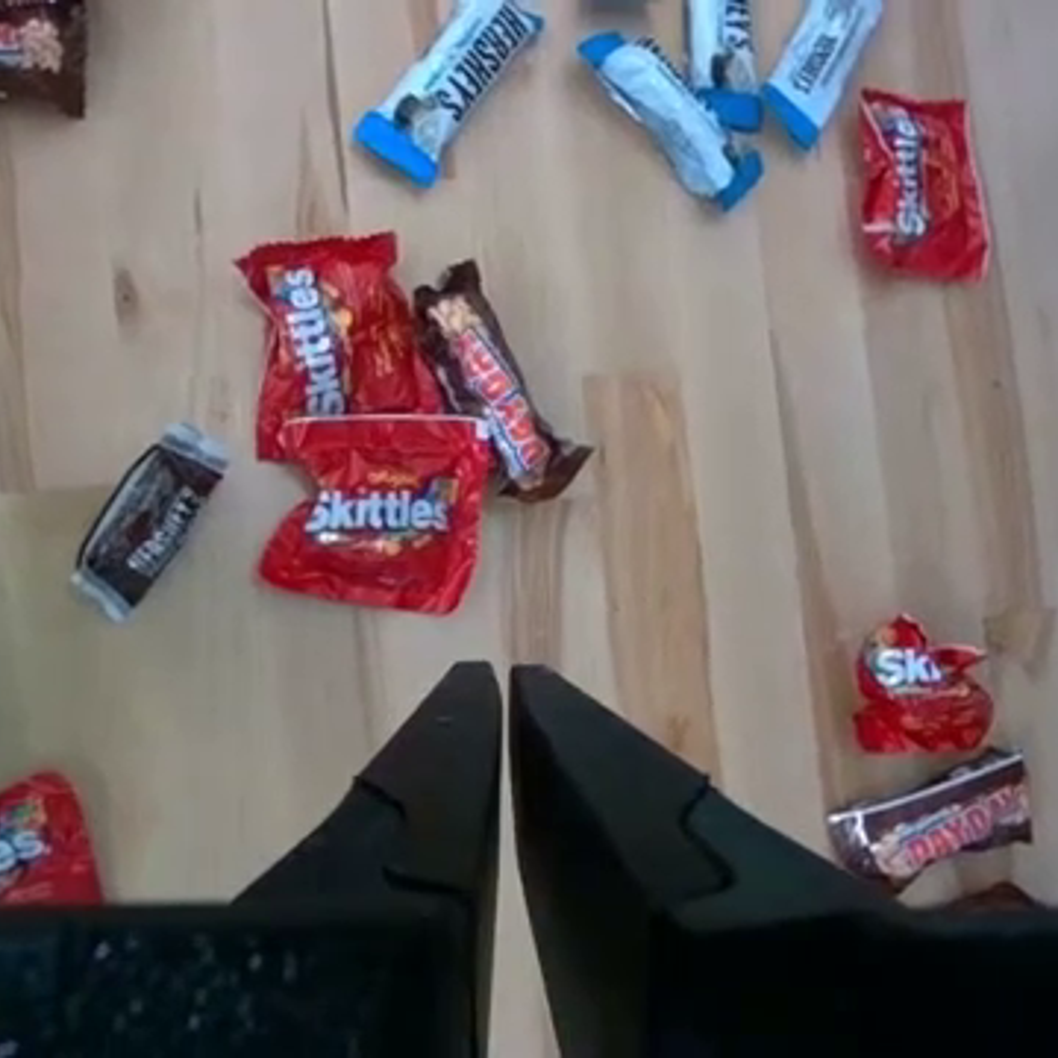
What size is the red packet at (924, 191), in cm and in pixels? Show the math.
Real size ≈ 7.8 cm
Edges: (922, 102), (926, 279)
Size in the image = √((926 - 922)² + (279 - 102)²) = 177 px
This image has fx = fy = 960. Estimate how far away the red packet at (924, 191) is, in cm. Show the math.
Depth = focal length · real size / size in the image = 960 · 7.8 / 177 = 42.3 cm
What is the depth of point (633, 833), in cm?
6.7
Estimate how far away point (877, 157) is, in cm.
40.3
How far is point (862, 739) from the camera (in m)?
0.385
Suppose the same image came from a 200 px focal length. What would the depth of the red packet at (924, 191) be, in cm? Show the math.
Depth = focal length · real size / size in the image = 200 · 7.8 / 177 = 8.8 cm
